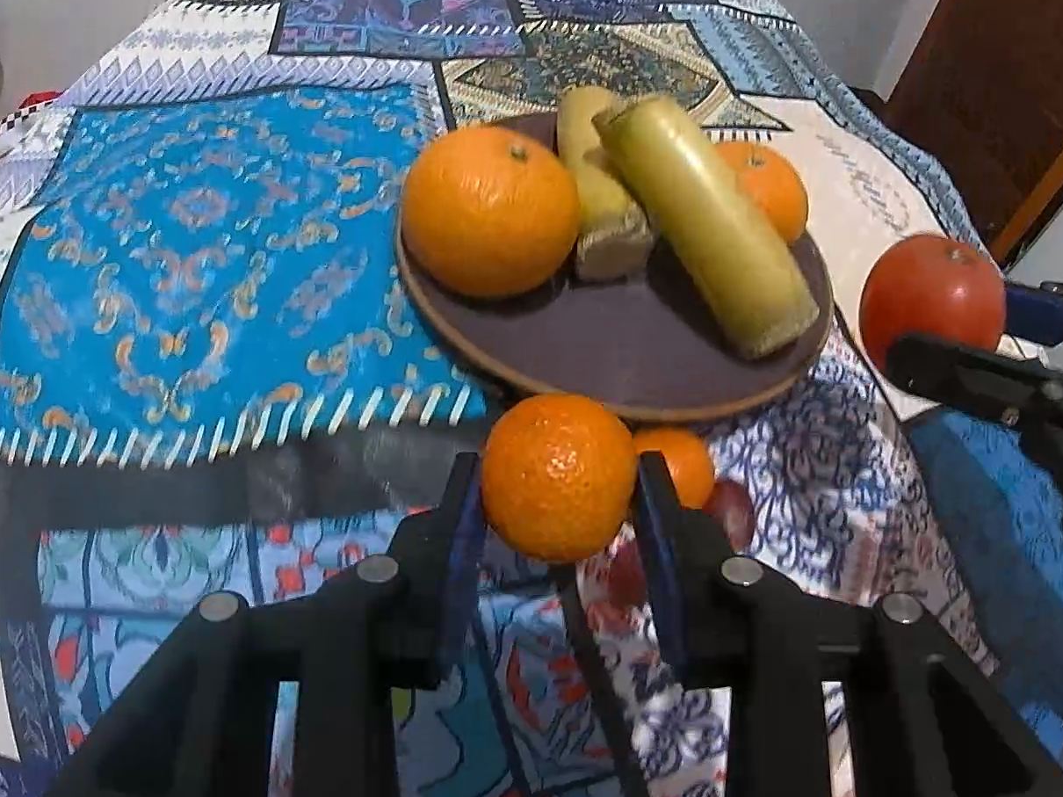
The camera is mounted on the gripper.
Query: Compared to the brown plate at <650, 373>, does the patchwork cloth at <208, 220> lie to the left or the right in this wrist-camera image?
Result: left
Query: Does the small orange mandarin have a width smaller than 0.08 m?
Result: yes
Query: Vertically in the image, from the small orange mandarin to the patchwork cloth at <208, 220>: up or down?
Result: up
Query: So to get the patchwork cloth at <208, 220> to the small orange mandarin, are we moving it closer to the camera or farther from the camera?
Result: closer
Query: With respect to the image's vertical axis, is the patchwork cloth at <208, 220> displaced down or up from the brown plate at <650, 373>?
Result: up
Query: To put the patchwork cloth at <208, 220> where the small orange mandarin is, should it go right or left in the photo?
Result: right
